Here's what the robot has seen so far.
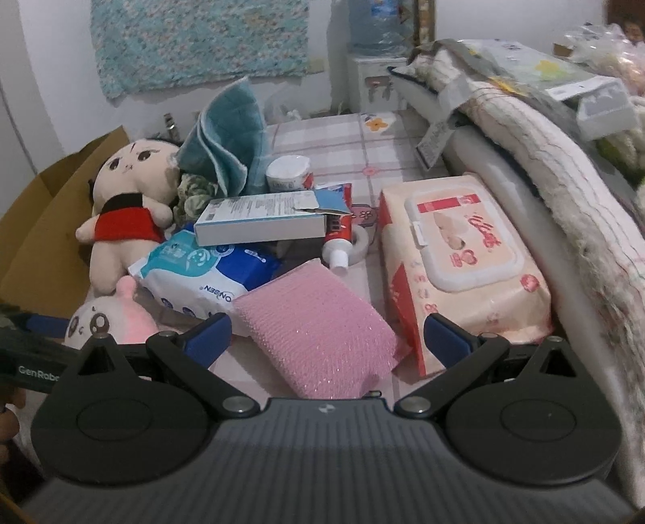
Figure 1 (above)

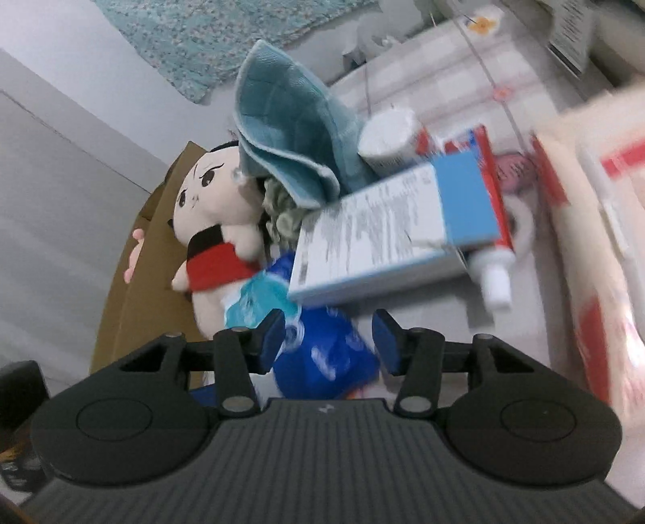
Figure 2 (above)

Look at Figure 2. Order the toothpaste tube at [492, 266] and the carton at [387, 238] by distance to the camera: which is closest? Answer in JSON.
{"value": "toothpaste tube"}
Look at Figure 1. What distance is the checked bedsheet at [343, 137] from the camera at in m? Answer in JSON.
{"value_m": 0.461}
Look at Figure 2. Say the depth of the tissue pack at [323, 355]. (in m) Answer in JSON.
{"value_m": 0.170}
